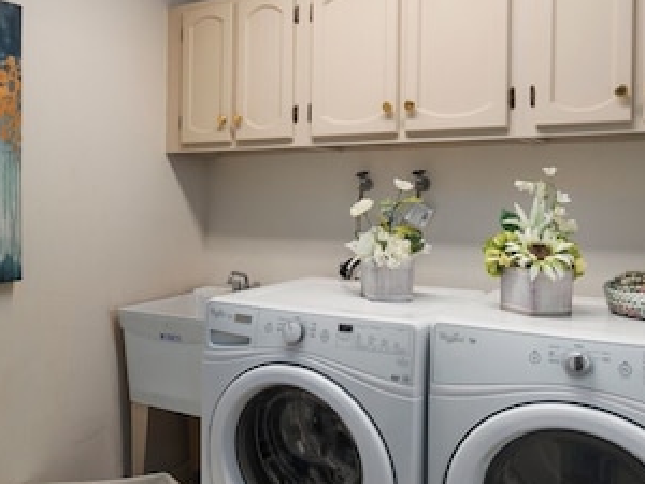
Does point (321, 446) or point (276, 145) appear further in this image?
point (276, 145)

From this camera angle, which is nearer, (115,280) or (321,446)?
(321,446)

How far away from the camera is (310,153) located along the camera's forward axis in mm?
2900

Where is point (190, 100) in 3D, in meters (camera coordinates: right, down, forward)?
(-0.55, -0.58, 2.79)

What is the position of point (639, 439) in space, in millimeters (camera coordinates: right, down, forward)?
(650, 414, 1585)

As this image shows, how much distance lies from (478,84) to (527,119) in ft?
0.61

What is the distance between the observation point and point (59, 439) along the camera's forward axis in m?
2.35

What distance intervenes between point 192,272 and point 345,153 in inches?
33.8

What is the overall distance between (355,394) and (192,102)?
149 cm

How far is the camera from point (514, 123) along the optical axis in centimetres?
225

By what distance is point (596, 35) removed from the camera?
213 cm

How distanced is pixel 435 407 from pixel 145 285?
1409 mm

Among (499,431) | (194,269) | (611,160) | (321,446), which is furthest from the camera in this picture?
(194,269)

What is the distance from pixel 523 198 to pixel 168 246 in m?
1.40

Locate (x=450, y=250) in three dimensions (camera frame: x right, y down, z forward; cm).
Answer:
(46, 3, 267)

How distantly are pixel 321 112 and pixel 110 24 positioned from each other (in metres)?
0.87

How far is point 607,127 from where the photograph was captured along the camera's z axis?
2.16m

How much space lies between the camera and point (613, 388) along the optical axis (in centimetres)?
162

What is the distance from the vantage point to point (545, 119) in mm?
2206

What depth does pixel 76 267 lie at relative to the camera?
241 centimetres

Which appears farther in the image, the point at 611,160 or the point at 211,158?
the point at 211,158

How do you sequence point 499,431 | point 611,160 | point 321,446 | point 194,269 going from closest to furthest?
point 499,431 < point 321,446 < point 611,160 < point 194,269

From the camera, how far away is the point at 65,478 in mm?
2371
